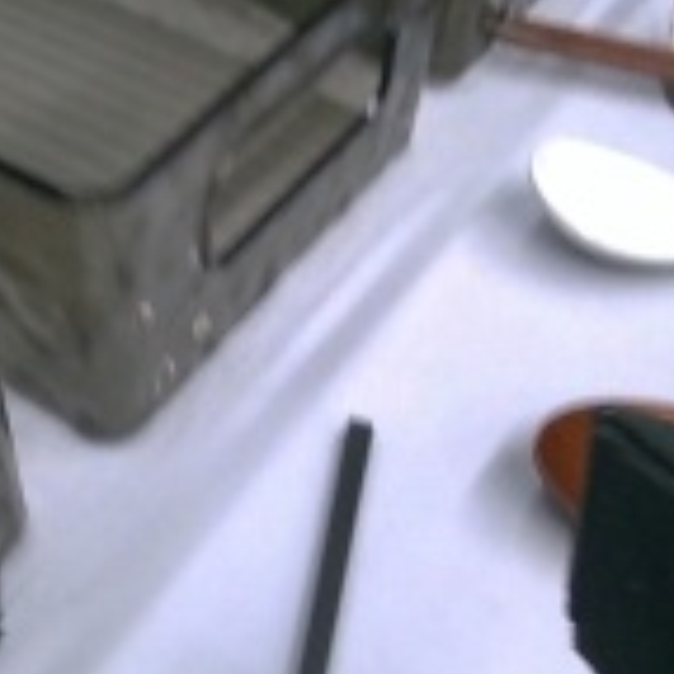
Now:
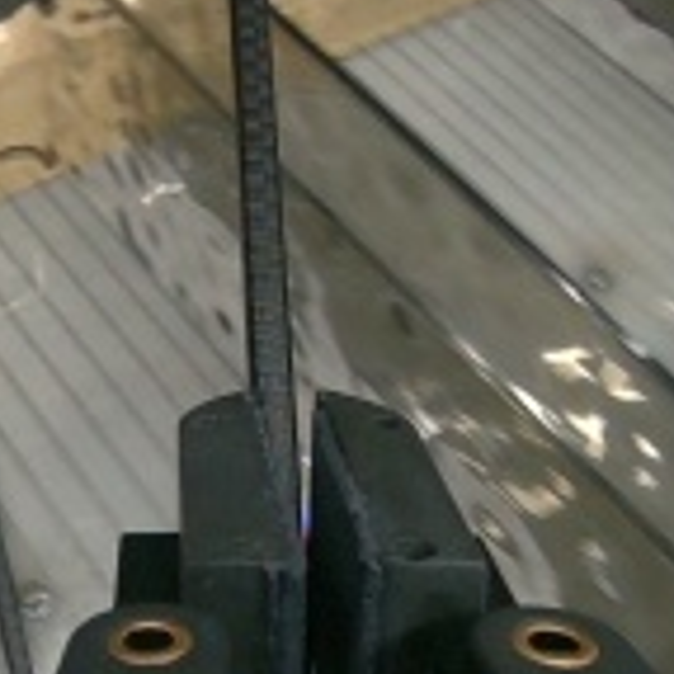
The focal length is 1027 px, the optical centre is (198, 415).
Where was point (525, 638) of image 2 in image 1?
on the gripper
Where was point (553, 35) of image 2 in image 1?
out of view
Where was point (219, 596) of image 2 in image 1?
on the gripper
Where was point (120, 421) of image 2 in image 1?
out of view
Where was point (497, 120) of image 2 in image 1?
out of view
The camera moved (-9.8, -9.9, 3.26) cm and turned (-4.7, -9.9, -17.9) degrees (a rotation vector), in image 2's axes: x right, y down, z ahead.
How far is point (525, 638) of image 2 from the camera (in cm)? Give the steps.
Same point in image 1: it moves with the camera, so can't triangulate
Estimated depth ≈ 7.1 cm
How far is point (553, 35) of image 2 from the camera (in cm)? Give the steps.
Same point in image 1: out of view, so can't triangulate
Estimated depth ≈ 34.2 cm
